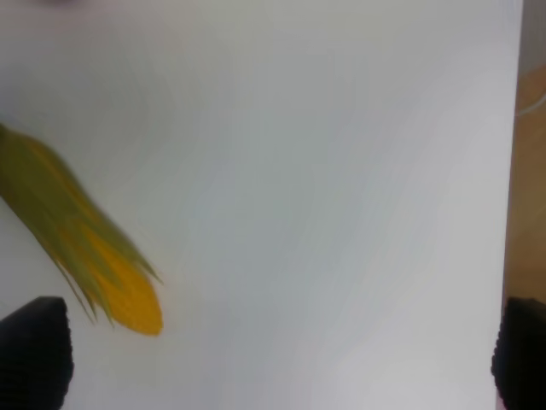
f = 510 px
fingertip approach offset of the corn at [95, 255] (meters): 0.251
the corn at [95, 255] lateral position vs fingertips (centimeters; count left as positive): +13.7
